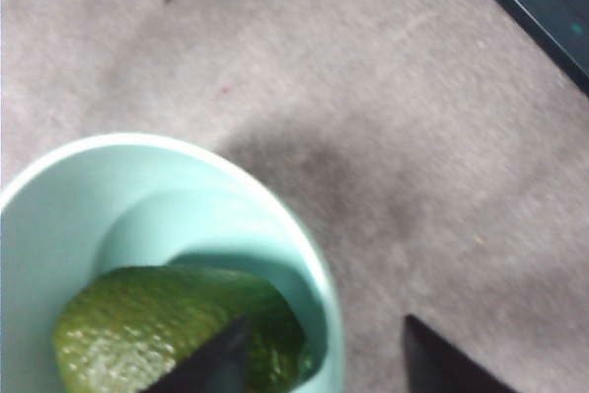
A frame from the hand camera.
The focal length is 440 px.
To aim at the teal bowl near 106,202, where should the TCP go, across and up or down? Use centimeters.
7.1 cm left, 2.6 cm up
How much reach is still needed along the approach axis to get level with the teal bowl near 106,202? Use centimeters.
about 3.4 cm
